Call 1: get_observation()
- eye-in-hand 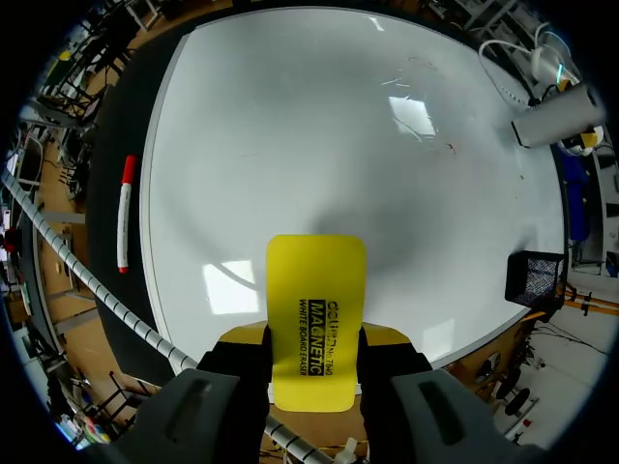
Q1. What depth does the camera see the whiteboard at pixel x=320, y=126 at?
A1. 18 centimetres

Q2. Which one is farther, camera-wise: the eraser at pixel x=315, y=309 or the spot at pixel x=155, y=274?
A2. The spot at pixel x=155, y=274

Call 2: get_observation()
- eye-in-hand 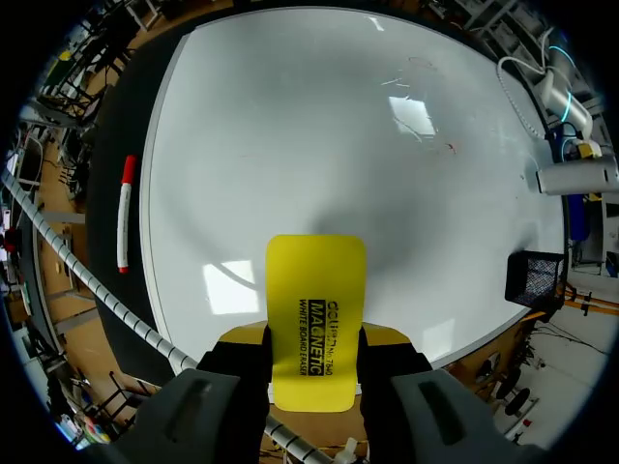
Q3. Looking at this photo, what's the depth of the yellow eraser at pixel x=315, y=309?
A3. 9 centimetres

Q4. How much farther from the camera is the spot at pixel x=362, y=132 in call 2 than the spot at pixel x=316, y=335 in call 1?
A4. 9 centimetres

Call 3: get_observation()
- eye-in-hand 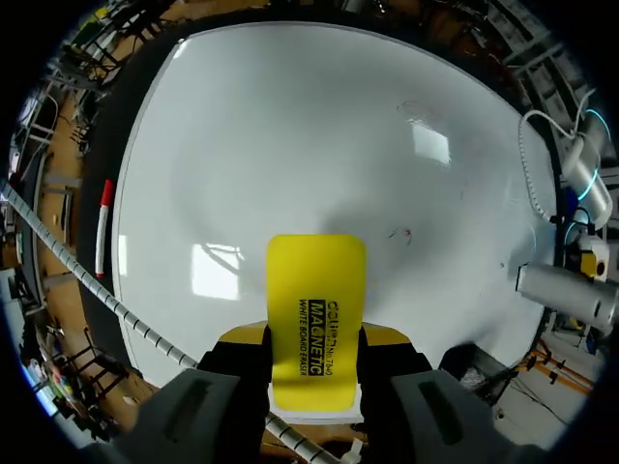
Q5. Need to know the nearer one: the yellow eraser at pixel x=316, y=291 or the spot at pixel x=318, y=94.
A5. The yellow eraser at pixel x=316, y=291

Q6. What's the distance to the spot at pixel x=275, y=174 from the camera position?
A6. 19 centimetres

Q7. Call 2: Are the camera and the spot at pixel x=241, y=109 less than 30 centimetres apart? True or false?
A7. True

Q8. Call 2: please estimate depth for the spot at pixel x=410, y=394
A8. 4 centimetres

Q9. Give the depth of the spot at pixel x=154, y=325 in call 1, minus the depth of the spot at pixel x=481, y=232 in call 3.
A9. -3 centimetres

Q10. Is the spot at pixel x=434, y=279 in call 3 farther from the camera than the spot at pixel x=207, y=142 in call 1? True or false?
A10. True

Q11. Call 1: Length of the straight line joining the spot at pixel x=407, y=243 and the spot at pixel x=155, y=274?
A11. 27 centimetres

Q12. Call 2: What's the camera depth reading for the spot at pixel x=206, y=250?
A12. 17 centimetres

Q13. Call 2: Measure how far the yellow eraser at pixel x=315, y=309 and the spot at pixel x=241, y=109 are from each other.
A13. 20 centimetres

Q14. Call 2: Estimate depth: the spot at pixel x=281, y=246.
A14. 9 centimetres

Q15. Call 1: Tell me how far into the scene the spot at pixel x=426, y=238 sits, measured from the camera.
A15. 19 centimetres

